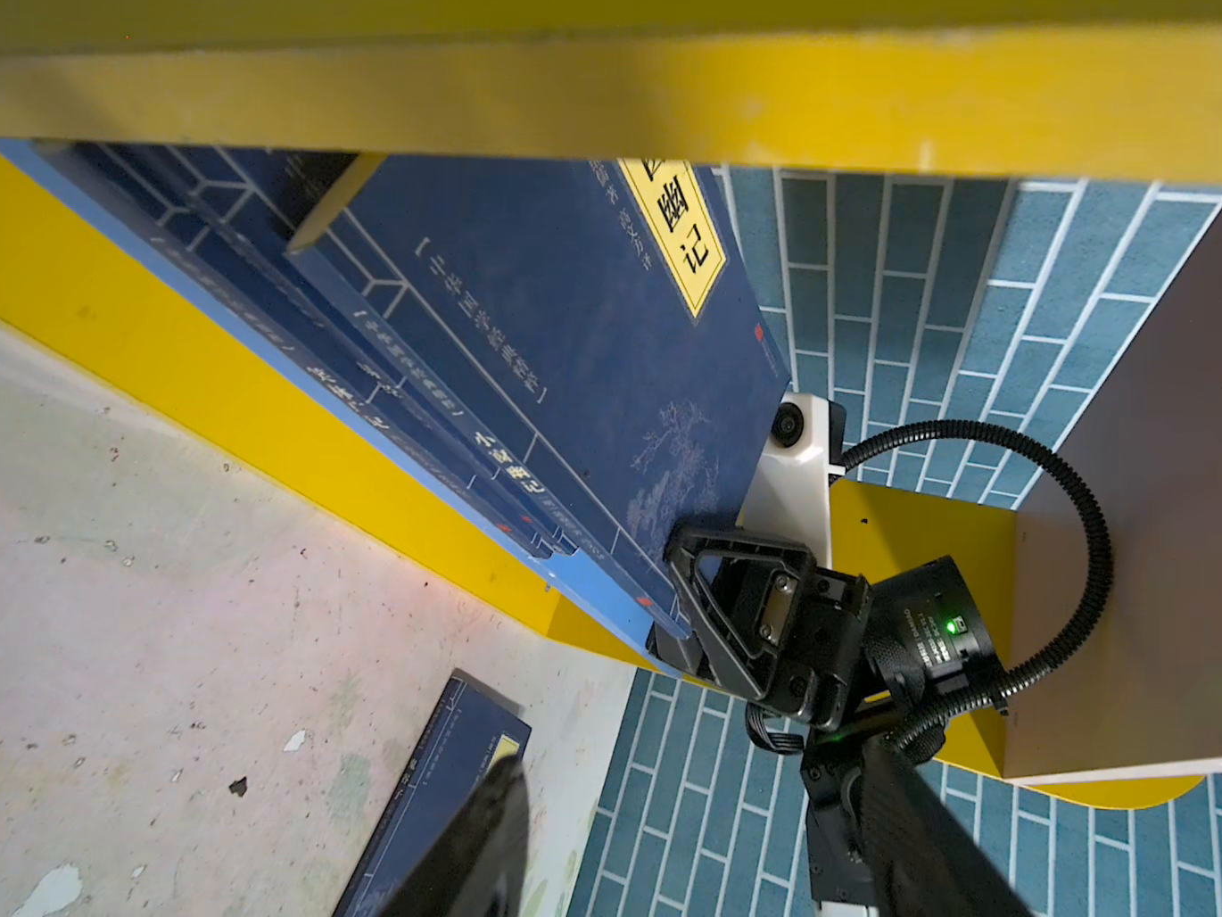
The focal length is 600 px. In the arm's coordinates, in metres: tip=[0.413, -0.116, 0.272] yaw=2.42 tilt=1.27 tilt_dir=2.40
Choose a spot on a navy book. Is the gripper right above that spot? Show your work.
Navy book: at (549, 290)
Going straight down, the gripper lands: left of the image
Offset right in the image ≈ 0.064 m
Offset up in the image ≈ 0.048 m
Image right, in the arm's axes = (cos(yaw), sin(yaw)) = (cos(2.42), sin(2.42)) = (-0.751, 0.661)
Image up, in the arm's axes = (-sin(yaw), cos(yaw)) = (-0.661, -0.751)
Move = offset right · image right + offset up · image up = 0.064 · (-0.751, 0.661) + 0.048 · (-0.661, -0.751) = (-0.080, 0.006) m
Goal = tip + move = (0.413, -0.116) + (-0.080, 0.006) = (0.333, -0.110) m
Distance to move = √((-0.080)² + 0.006²) = 0.080 m
Lined up (within 0.02 m)? 0.080 ≥ 0.02, so no
